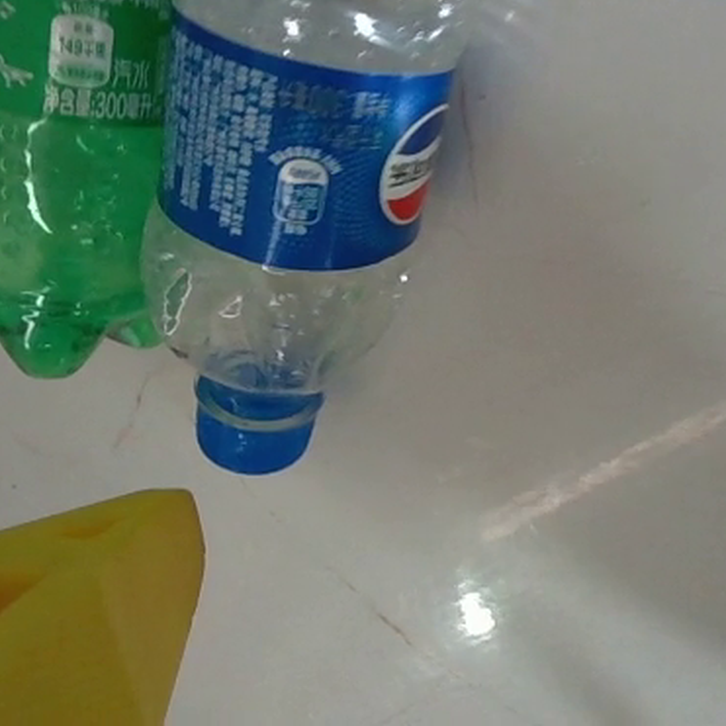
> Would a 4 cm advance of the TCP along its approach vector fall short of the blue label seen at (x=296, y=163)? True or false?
True.
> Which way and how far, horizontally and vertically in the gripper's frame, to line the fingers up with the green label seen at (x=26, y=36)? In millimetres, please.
88 to the left, 45 up
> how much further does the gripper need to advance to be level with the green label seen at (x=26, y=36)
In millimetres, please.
78
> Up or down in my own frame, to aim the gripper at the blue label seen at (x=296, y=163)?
up
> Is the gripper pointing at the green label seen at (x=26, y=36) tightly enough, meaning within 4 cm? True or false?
False.
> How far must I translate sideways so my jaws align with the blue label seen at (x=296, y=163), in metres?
0.035 to the left
